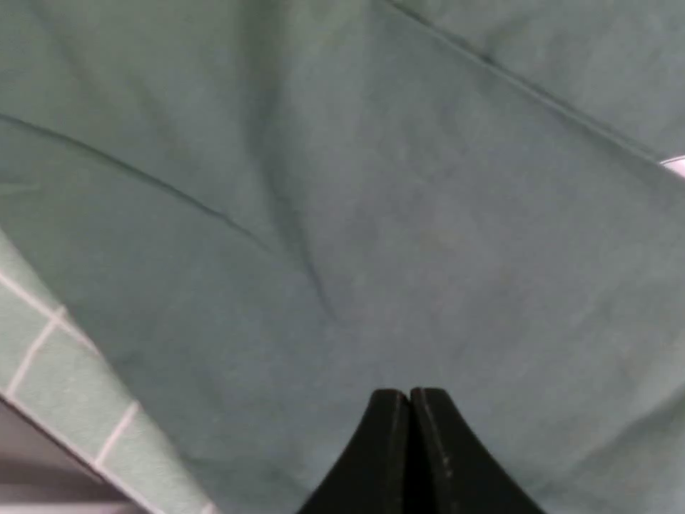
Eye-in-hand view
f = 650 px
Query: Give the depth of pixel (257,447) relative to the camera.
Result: That's 25.8 cm.
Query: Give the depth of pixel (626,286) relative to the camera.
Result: That's 22.8 cm.
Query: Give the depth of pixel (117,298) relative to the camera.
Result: That's 26.9 cm.
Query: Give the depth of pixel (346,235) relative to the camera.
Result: That's 24.8 cm.
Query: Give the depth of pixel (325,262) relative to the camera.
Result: That's 25.0 cm.
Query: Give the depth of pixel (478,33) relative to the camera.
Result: That's 23.8 cm.
